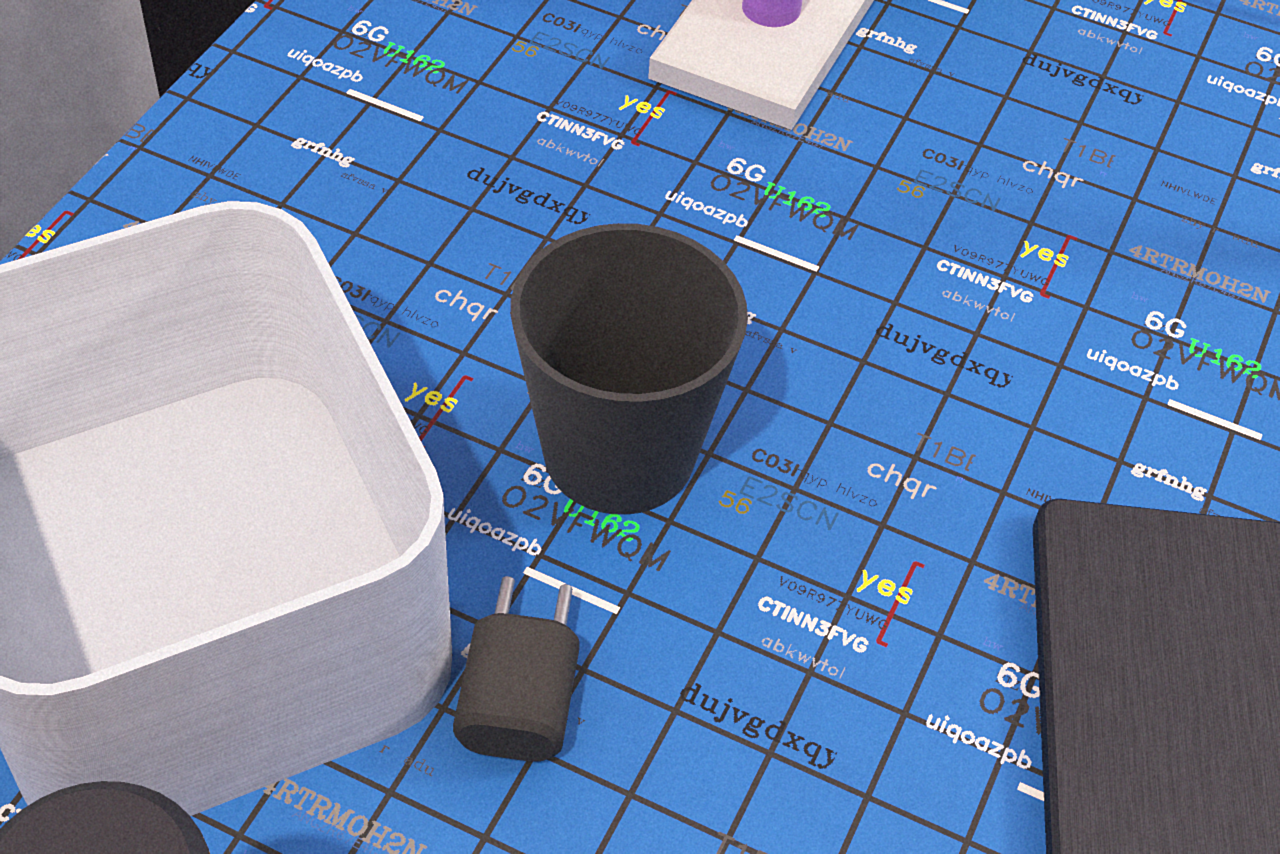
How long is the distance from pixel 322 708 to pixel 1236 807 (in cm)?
27.8

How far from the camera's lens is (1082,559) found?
0.617 metres

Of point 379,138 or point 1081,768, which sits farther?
point 379,138

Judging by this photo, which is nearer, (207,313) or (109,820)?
(109,820)

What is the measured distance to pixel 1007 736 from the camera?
1.928ft

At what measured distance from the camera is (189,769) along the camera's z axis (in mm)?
537

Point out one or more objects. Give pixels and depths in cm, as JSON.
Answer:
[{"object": "bin", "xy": [204, 510], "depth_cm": 62.2}]

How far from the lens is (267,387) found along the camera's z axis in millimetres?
656

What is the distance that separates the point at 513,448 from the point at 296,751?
142mm

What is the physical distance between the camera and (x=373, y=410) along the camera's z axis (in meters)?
0.572

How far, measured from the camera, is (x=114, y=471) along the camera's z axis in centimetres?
63.0

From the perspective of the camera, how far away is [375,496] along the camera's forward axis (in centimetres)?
62.0

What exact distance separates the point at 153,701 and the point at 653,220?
0.989 feet

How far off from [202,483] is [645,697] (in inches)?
6.68

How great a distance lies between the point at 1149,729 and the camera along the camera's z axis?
578 millimetres

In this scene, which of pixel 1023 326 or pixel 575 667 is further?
pixel 1023 326

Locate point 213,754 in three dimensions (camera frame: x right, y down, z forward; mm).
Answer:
(-124, 95, 537)

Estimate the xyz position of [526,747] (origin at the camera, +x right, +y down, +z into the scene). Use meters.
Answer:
(-0.035, 0.098, 0.564)
